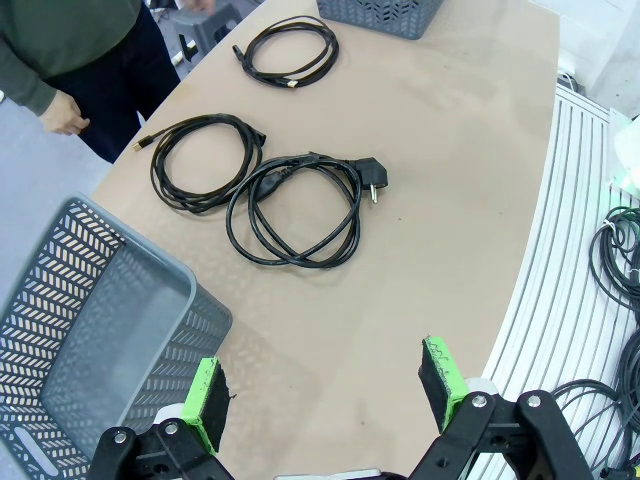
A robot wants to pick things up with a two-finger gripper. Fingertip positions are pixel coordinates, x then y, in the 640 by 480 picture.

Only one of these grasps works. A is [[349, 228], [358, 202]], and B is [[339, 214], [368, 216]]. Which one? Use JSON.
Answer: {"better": "B", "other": "too_narrow"}

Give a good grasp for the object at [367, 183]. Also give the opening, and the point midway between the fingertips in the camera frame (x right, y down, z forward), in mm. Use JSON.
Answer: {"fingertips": [[245, 230], [277, 220]], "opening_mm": 42, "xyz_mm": [-70, -23, 436]}

